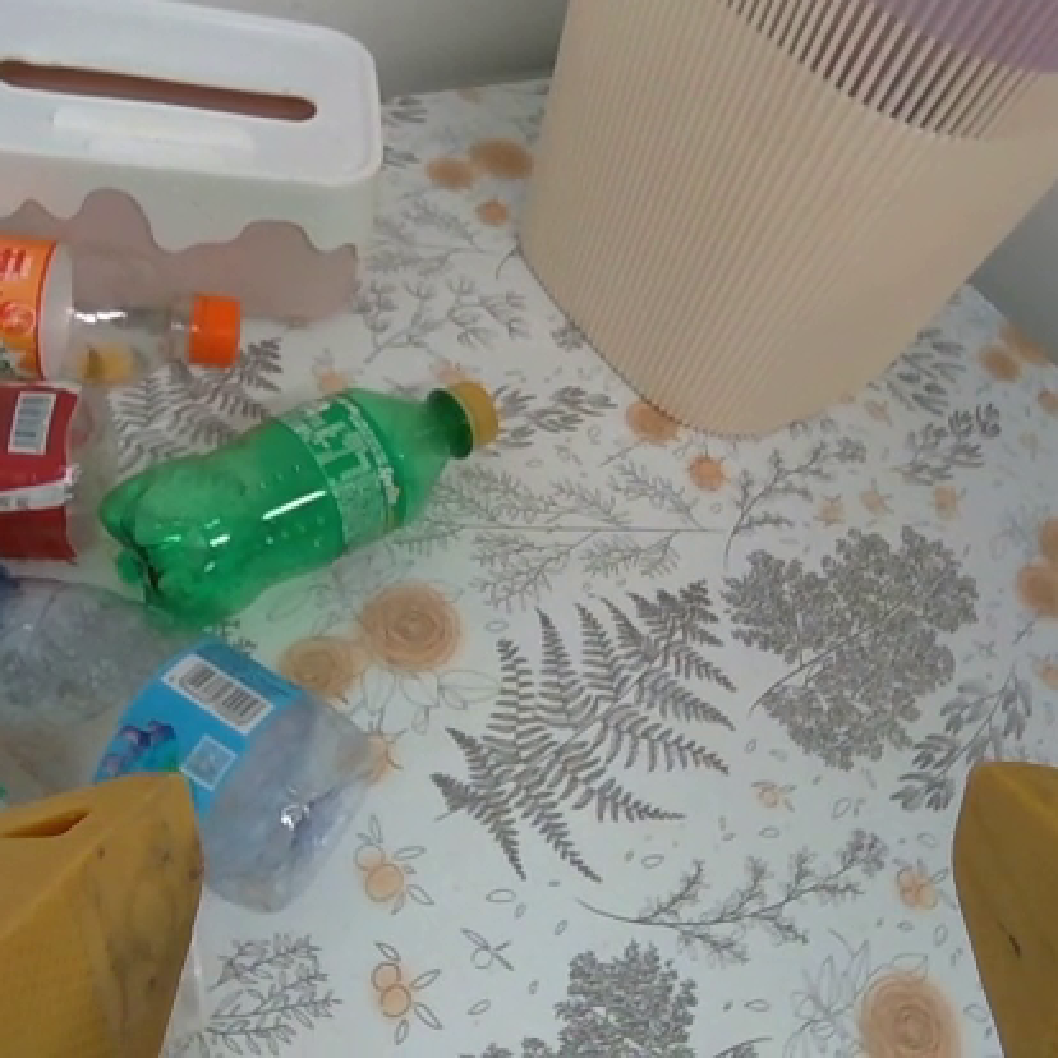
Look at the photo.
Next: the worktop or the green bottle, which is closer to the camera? The green bottle, by the look of it.
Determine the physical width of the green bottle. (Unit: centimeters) Best guess: 5.6 cm.
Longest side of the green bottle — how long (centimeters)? About 15.0 cm.
